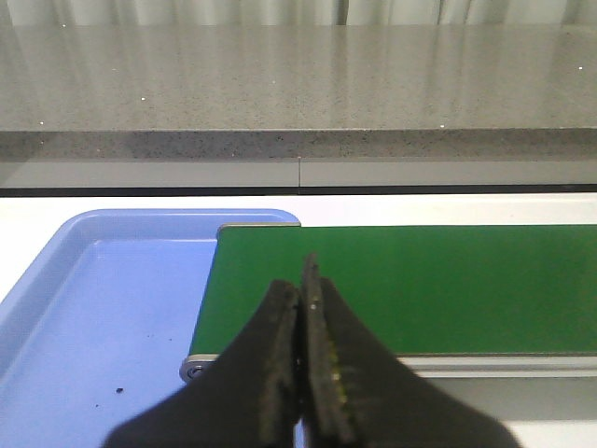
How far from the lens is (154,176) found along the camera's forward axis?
603 millimetres

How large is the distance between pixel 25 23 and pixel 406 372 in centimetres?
126.7

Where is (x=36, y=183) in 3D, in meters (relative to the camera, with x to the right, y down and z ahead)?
(-0.346, -0.026, 0.608)

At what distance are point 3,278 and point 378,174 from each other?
443mm

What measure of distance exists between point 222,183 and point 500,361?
0.405 m

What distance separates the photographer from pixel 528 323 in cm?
33.1

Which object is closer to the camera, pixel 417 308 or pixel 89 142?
pixel 417 308

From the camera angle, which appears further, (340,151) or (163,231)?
(340,151)

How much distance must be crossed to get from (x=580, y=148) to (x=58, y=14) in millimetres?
1090

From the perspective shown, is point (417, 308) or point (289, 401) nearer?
point (289, 401)

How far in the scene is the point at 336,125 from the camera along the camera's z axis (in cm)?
57.5

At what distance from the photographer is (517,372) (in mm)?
315

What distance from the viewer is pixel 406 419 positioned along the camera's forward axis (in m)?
0.063

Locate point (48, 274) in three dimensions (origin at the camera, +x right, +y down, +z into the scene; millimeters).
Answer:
(-245, 70, 449)

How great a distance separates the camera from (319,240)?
417 mm

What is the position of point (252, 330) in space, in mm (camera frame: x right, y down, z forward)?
(-9, 25, 90)

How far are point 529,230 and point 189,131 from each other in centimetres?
39.1

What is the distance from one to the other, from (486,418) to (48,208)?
0.627m

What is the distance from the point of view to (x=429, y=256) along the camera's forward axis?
1.301 ft

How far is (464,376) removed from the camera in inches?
12.54

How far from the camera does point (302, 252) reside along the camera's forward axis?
1.325ft

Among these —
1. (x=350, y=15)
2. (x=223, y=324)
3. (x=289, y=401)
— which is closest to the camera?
(x=289, y=401)

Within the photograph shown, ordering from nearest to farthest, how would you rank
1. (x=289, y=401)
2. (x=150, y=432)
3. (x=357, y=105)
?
(x=150, y=432) < (x=289, y=401) < (x=357, y=105)
